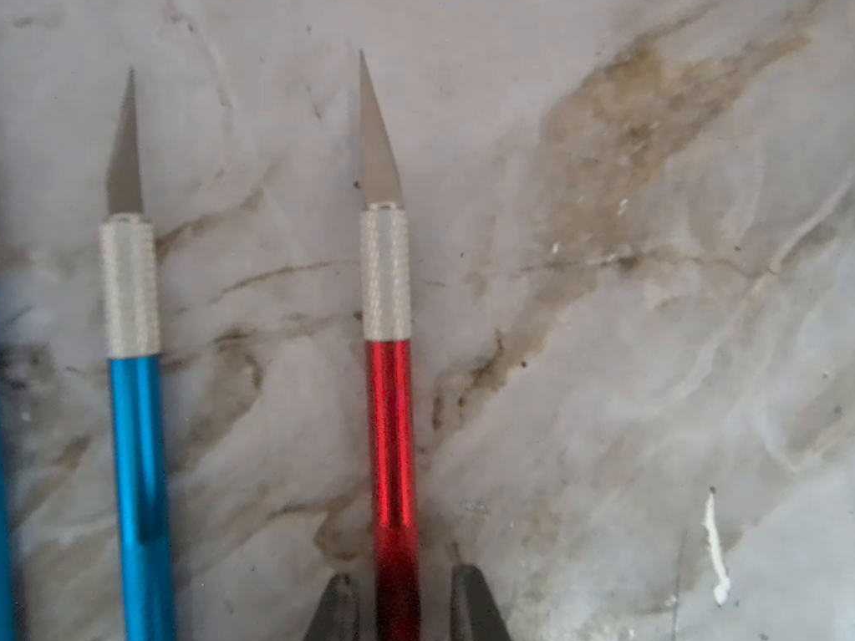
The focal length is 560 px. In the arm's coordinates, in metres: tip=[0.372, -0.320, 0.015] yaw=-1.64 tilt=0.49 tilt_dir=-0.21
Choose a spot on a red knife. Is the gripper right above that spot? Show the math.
Red knife: at (388, 439)
Where the gripper would land: (397, 601)
Offset right in the picture ≈ -0.002 m
Offset up in the picture ≈ 0.026 m
Picture right, in the arm's axes = (cos(yaw), sin(yaw)) = (cos(-1.64), sin(-1.64)) = (-0.069, -0.998)
Picture up, in the arm's axes = (-sin(yaw), cos(yaw)) = (0.998, -0.069)
Move = offset right · picture right + offset up · picture up = -0.002 · (-0.069, -0.998) + 0.026 · (0.998, -0.069) = (0.026, 0.000) m
Goal = tip + move = (0.372, -0.320) + (0.026, 0.000) = (0.398, -0.320) m
Length of the move = √(0.026² + 0.000²) = 0.026 m
Lined up (within 0.02 m)? 0.026 ≥ 0.02, so no
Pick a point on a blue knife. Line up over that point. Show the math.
Blue knife: at (136, 458)
Where the gripper would land: (397, 601)
Offset right in the picture ≈ -0.042 m
Offset up in the picture ≈ 0.024 m
Picture right, in the arm's axes = (cos(yaw), sin(yaw)) = (cos(-1.64), sin(-1.64)) = (-0.069, -0.998)
Picture up, in the arm's axes = (-sin(yaw), cos(yaw)) = (0.998, -0.069)
Move = offset right · picture right + offset up · picture up = -0.042 · (-0.069, -0.998) + 0.024 · (0.998, -0.069) = (0.027, 0.040) m
Goal = tip + move = (0.372, -0.320) + (0.027, 0.040) = (0.399, -0.280) m
Length of the move = √(0.027² + 0.040²) = 0.048 m
Lined up already (within 0.02 m)? 0.048 ≥ 0.02, so no
